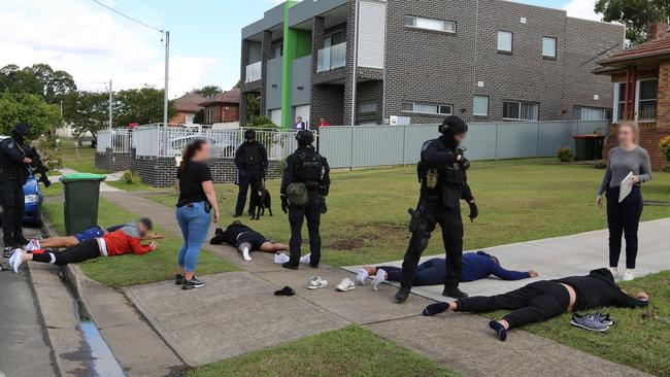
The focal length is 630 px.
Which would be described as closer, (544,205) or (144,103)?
(544,205)

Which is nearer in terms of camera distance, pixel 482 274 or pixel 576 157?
pixel 482 274

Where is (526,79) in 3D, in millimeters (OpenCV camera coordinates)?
(9156, -5207, 30156)

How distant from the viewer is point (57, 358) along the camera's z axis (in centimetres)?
493

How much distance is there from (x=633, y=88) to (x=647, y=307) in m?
18.0

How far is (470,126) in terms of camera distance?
26.7m

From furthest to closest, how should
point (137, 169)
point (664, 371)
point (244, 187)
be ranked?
point (137, 169), point (244, 187), point (664, 371)

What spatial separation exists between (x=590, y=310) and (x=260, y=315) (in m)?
2.87

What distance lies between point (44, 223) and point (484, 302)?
992 cm

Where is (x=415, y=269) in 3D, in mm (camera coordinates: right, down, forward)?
(787, 787, 6125)

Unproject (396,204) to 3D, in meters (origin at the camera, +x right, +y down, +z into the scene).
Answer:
(1.32, 0.34, 13.56)

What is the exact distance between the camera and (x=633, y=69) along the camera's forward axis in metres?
21.1

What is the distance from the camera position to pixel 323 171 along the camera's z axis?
7609 mm

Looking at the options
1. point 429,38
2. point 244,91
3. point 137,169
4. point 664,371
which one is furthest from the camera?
point 244,91

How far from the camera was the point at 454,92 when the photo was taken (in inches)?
1117

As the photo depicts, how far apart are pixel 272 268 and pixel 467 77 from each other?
22.7m

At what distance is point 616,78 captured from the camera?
75.7 ft

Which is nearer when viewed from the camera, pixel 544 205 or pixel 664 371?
pixel 664 371

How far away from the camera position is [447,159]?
221 inches

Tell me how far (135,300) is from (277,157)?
1630 centimetres

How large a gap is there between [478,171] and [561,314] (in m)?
16.3

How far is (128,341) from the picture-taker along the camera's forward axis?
17.7 feet

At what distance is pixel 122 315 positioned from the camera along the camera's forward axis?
20.1 feet
